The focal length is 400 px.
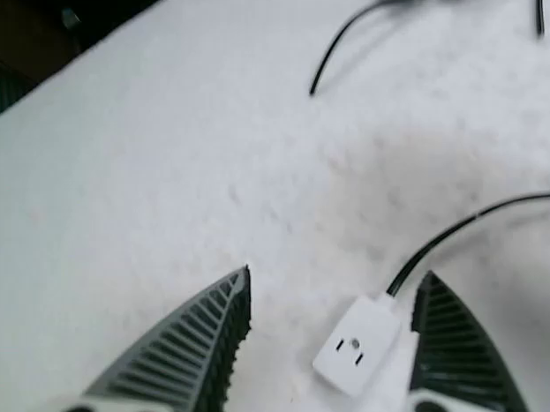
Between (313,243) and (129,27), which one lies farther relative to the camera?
(129,27)

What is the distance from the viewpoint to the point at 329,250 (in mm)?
234

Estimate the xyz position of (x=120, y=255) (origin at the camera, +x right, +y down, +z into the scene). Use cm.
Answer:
(-10.9, 3.5, 28.2)

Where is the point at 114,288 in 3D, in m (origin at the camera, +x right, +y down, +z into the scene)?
(-0.111, 0.057, 0.275)

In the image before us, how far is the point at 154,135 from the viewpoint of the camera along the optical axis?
299mm

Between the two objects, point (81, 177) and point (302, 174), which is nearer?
point (302, 174)

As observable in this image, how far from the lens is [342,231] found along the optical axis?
9.22 inches

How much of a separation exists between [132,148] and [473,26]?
0.798ft

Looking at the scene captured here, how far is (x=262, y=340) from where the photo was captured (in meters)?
0.231

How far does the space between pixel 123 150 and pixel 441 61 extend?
22.9 centimetres

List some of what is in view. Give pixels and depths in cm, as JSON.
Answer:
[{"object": "white socket", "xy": [360, 344], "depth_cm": 20.6}]

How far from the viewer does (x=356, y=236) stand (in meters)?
0.231

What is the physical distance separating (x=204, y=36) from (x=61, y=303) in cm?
22.5

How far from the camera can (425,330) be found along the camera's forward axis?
10.0cm

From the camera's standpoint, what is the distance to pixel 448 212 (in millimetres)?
220

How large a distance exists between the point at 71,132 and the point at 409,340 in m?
0.293

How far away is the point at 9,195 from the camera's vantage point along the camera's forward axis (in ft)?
1.103

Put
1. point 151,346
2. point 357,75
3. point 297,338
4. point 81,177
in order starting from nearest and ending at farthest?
point 151,346, point 297,338, point 357,75, point 81,177
